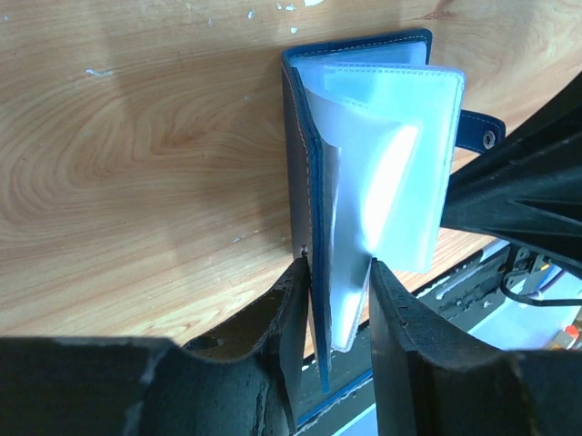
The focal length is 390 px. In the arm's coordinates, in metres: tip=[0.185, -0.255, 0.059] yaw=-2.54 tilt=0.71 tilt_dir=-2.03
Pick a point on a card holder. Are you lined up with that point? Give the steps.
Card holder: at (375, 124)
Going straight down, the gripper lands at: (339, 267)
Error right in the image ≈ 0.012 m
Error up in the image ≈ 0.054 m
Image right, in the arm's axes = (cos(yaw), sin(yaw)) = (cos(-2.54), sin(-2.54)) = (-0.824, -0.566)
Image up, in the arm's axes = (-sin(yaw), cos(yaw)) = (0.566, -0.824)
Move = error right * image right + error up * image up = 0.012 * (-0.824, -0.566) + 0.054 * (0.566, -0.824) = (0.021, -0.051) m
Target = tip + move = (0.185, -0.255) + (0.021, -0.051) = (0.206, -0.306) m
Length of the move = sqrt(0.021^2 + (-0.051)^2) = 0.055 m
Lined up (within 0.02 m)? 0.055 >= 0.02, so no
